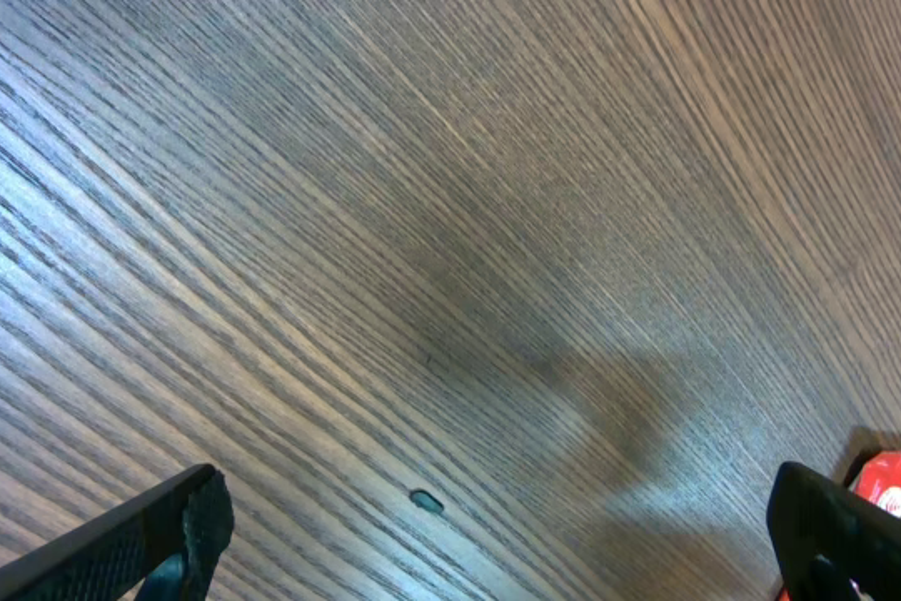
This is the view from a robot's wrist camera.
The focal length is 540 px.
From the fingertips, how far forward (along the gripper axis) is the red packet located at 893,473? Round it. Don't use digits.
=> four inches
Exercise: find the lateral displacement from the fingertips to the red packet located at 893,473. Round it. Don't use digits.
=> right seven inches
